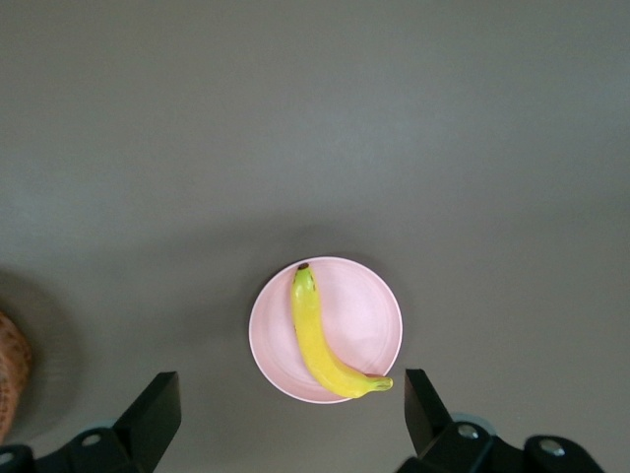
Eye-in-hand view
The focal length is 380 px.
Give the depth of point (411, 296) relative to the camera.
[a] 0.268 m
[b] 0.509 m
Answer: b
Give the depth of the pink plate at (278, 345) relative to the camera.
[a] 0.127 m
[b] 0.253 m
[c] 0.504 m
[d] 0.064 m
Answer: c
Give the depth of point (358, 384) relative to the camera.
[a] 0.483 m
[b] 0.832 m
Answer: a
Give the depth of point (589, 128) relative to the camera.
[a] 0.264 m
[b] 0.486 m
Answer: b
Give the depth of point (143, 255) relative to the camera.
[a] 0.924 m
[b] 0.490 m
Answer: b
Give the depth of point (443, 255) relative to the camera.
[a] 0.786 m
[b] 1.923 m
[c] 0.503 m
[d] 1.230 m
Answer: c
